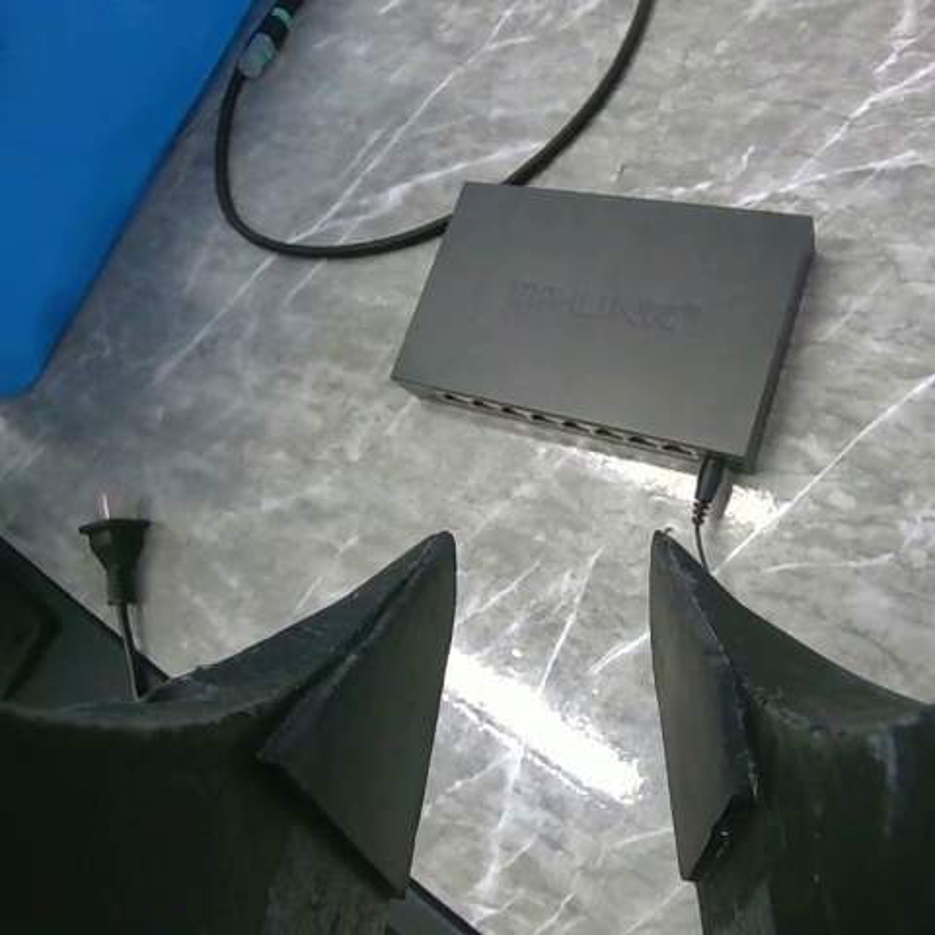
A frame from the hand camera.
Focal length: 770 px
Q1. Left or right: which way must the jaws travel to line up with the flat black box seen at (x=610, y=310)?
A1. right

Q2. Under 20 in from my fingertips to the two-prong plug seen at (x=115, y=552)?
A2. yes

Q3. Estimate how much forward motion is left before the fingertips come level with the flat black box seen at (x=610, y=310). Measure in inches.
A3. 6.5

